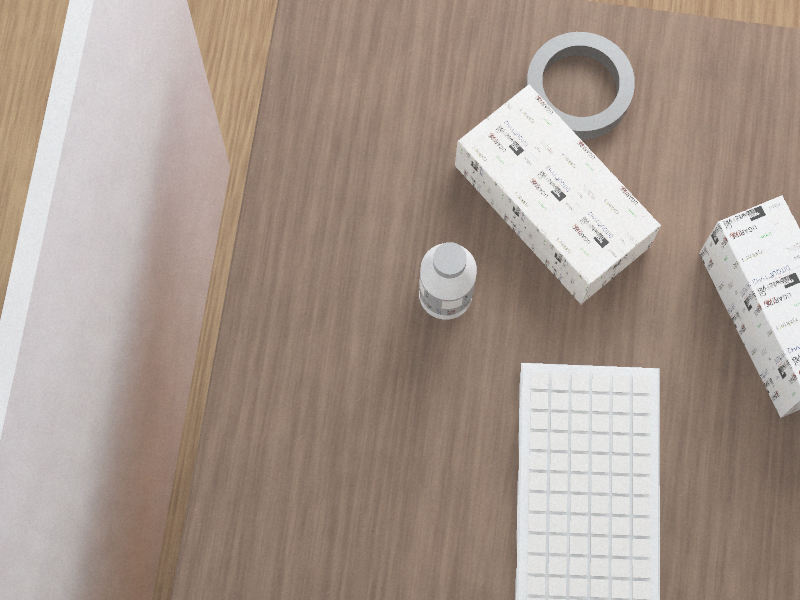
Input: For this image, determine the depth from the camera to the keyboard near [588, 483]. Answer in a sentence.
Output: It's about 1.53 metres away.
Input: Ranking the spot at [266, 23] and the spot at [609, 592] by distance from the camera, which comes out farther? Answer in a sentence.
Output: That's the spot at [266, 23].
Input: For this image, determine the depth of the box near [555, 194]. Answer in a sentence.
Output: The depth is 1.55 metres.
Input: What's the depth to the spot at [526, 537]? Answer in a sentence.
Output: The depth is 1.51 metres.
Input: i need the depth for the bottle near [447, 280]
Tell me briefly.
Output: 1.49 metres from the camera.
